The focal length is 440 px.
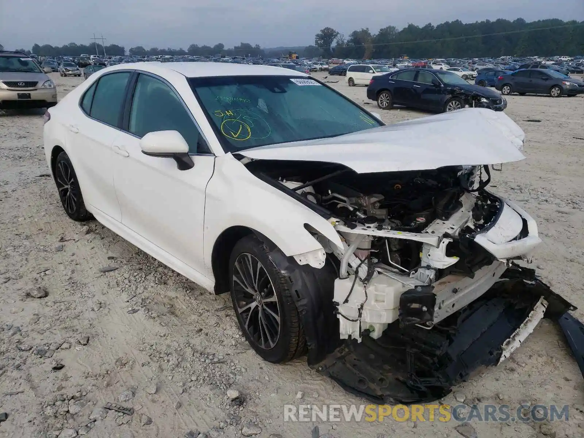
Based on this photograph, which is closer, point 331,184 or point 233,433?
point 233,433

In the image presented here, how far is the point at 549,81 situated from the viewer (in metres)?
21.0

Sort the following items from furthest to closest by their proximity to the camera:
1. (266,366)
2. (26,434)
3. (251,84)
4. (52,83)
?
(52,83) → (251,84) → (266,366) → (26,434)

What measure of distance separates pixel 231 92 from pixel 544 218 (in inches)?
157

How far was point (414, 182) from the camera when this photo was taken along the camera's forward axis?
3.05m

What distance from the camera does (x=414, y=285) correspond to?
232 cm

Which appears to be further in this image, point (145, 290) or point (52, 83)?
point (52, 83)

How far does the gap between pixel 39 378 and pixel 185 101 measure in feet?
6.54

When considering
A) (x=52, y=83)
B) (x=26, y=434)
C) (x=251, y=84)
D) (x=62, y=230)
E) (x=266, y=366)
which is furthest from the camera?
(x=52, y=83)

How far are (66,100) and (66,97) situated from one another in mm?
74

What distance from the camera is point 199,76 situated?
10.9 feet

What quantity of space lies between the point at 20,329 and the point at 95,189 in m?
1.44

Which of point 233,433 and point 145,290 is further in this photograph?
point 145,290

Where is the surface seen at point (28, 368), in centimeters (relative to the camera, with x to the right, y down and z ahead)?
(-164, 93, 277)

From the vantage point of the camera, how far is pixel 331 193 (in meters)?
2.82

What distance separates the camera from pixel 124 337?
310cm

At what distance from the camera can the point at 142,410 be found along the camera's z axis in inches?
97.4

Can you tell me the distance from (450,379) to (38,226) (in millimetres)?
4513

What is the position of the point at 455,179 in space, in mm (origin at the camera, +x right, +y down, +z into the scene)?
(1180, -286, 3207)

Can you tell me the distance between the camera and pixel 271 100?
342cm

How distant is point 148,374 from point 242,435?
2.56 ft

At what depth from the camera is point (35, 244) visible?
4.50 metres

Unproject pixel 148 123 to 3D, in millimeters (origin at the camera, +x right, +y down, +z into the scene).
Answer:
(-1103, -738, 3420)
